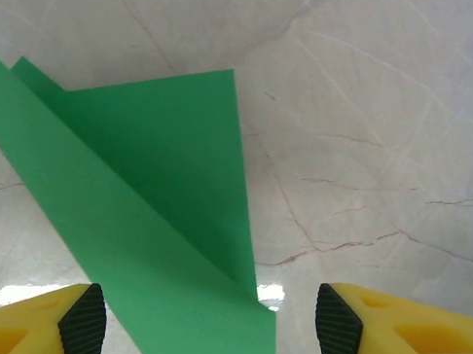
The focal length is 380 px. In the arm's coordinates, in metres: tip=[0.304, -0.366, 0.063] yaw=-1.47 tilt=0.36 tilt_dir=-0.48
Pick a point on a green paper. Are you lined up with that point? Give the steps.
Green paper: at (178, 289)
Where the gripper would land: (185, 246)
Gap right in the image ≈ -0.003 m
Gap up in the image ≈ -0.016 m
Image right, in the arm's axes = (cos(yaw), sin(yaw)) = (cos(-1.47), sin(-1.47)) = (0.101, -0.995)
Image up, in the arm's axes = (-sin(yaw), cos(yaw)) = (0.995, 0.101)
Move = gap right × image right + gap up × image up = -0.003 × (0.101, -0.995) + (-0.016) × (0.995, 0.101) = (-0.016, 0.001) m
Target = tip + move = (0.304, -0.366) + (-0.016, 0.001) = (0.288, -0.365) m
Length of the move = √((-0.016)² + 0.001²) = 0.016 m
Lined up (within 0.02 m)? 0.016 < 0.02, so yes
